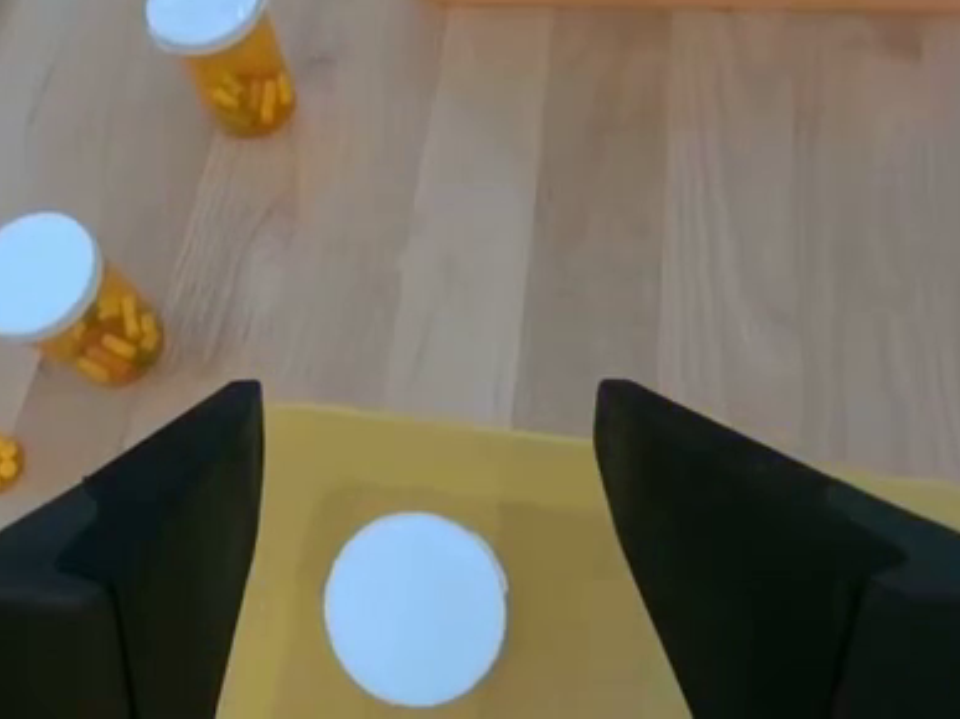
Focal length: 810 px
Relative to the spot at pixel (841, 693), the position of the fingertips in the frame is higher.
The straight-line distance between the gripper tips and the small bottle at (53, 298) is 0.180 meters.
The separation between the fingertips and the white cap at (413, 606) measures 0.103 meters.
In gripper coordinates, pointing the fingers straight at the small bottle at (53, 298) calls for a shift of 0.108 meters to the left and 0.036 meters down.
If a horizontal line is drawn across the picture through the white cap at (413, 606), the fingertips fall above it.
